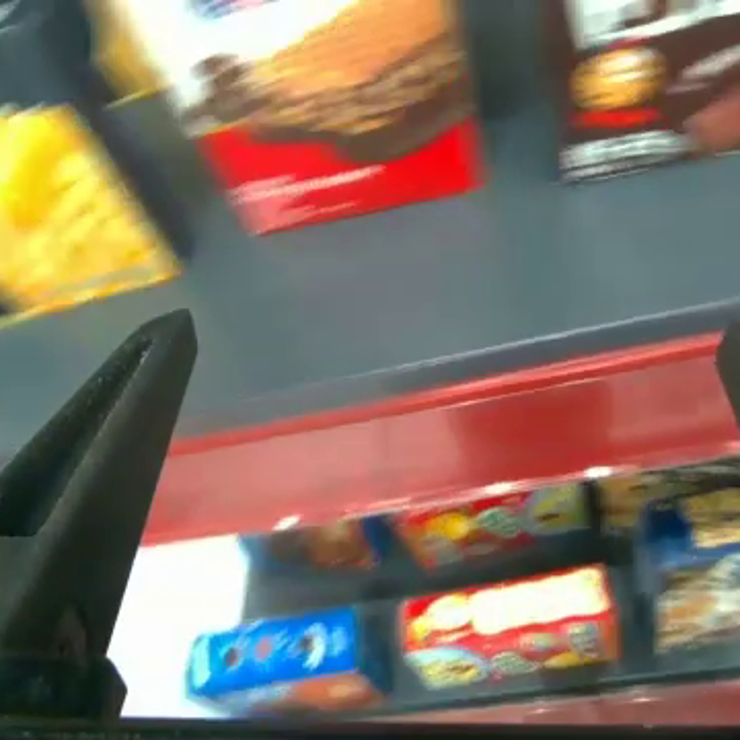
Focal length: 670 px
Query: Is the red wafer box located at <514, 627> found to the left or right of the brown box located at <693, 79> in this wrist-cam image? Return JSON.
Result: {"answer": "left"}
Query: Is the brown box located at <693, 79> supposed to come closer to the camera or go farther from the camera to get to the red wafer box located at <514, 627>? Return JSON.
Result: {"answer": "farther"}
Query: To bring the red wafer box located at <514, 627> over to the brown box located at <693, 79>, does the robot need to move it down or up in the image? Return JSON.
Result: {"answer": "up"}
